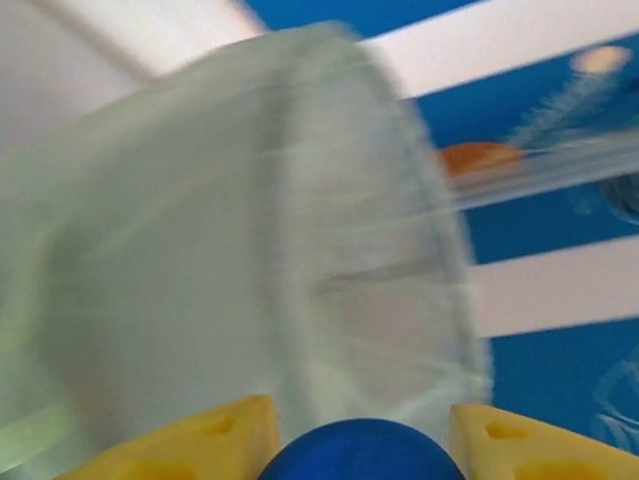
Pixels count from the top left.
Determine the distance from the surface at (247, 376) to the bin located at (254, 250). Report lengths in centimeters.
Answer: 3.5 cm.
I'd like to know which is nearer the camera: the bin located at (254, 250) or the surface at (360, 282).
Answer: The bin located at (254, 250).
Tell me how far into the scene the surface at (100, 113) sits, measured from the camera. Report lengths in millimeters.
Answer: 188 mm.
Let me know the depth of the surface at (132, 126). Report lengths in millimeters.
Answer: 183 mm.
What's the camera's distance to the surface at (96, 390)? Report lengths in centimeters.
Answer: 20.4 cm.
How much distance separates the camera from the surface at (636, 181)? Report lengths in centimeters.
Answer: 79.8 cm.
